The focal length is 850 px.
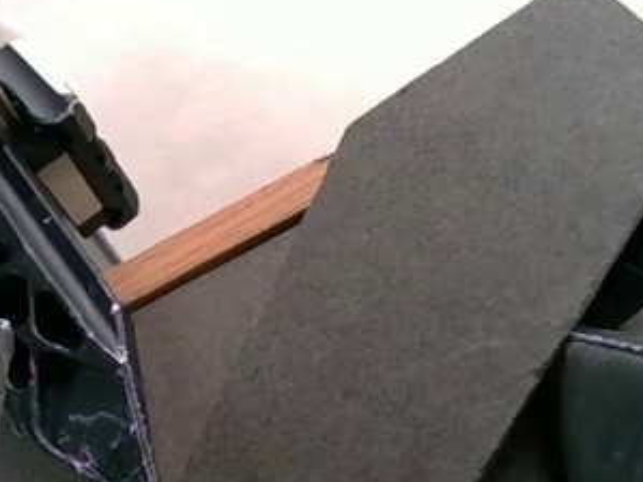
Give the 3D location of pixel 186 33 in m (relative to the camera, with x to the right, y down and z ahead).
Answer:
(-0.040, -0.061, 0.255)

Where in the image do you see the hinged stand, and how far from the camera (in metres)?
[452,278], 0.111 metres

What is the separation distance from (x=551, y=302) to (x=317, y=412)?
1.24 inches

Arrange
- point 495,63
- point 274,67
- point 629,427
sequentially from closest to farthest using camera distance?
point 629,427, point 495,63, point 274,67

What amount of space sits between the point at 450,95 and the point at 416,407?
0.153 feet

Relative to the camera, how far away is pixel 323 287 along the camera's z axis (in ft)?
0.39

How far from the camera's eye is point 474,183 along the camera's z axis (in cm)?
11.7

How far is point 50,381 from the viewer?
0.13m

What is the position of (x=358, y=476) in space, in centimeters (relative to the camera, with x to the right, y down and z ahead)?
(0.4, 2.9, 10.3)

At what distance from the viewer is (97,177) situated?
15.6 cm

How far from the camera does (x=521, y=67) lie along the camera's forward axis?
0.12 m

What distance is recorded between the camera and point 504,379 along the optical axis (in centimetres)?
10.3

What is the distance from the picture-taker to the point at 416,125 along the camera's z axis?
0.413 ft

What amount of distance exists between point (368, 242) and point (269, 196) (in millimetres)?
52

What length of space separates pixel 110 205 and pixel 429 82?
0.07 meters

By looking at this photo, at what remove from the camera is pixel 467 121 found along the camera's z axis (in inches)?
4.83

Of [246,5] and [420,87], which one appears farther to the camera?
[246,5]
